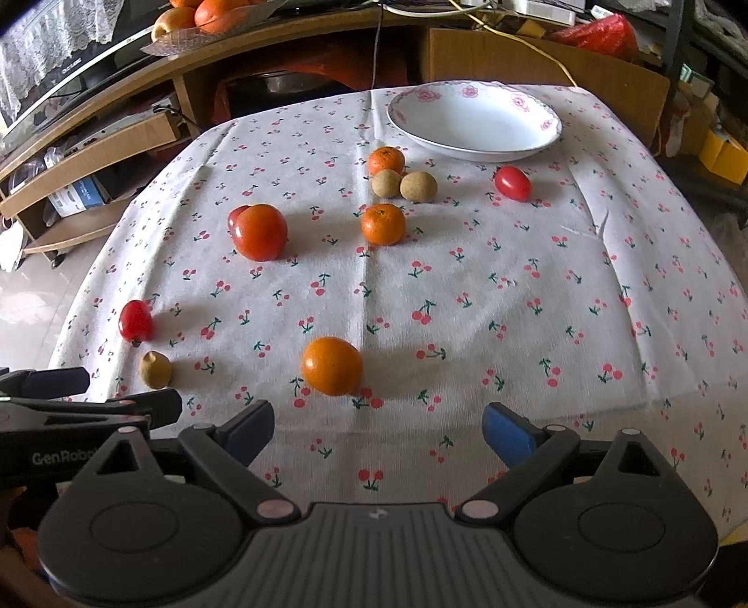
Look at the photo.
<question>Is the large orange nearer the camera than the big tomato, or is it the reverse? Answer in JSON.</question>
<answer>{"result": "large orange"}</answer>
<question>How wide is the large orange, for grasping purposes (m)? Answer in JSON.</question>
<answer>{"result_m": 0.033}</answer>
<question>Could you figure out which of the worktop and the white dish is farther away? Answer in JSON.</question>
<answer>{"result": "white dish"}</answer>
